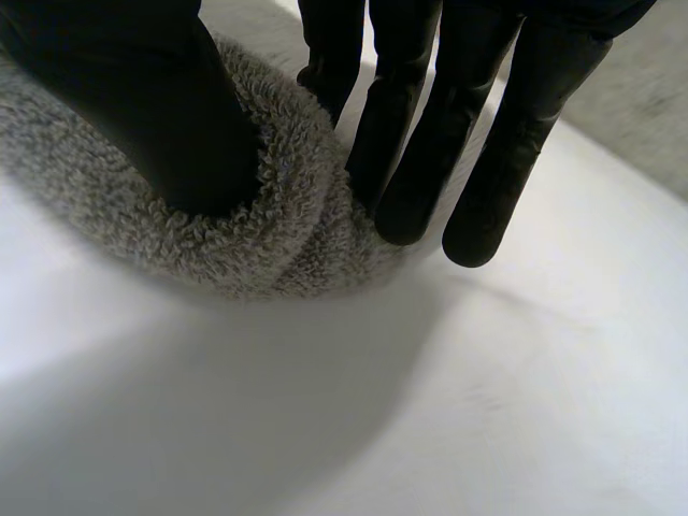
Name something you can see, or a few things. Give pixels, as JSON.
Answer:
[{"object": "towel", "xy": [278, 214]}]

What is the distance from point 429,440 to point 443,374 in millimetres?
45

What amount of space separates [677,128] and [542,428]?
0.46m

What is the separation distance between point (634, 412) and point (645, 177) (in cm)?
36.6

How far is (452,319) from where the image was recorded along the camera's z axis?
306 mm

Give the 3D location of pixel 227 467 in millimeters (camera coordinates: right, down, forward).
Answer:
(-55, 103, 205)

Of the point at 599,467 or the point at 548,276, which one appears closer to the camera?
the point at 599,467

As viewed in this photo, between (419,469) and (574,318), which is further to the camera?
(574,318)

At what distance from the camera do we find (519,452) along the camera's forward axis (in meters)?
0.26

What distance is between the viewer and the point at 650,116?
530 millimetres

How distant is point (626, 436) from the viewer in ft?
0.96

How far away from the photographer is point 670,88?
512mm

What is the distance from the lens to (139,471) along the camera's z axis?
19.1 centimetres

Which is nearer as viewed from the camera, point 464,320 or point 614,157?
point 464,320

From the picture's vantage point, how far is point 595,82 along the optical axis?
0.56 metres

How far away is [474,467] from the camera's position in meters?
0.24

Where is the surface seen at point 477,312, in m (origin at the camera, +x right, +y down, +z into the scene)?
(0.103, 0.043, 0.318)

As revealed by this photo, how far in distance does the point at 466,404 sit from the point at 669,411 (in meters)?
0.18
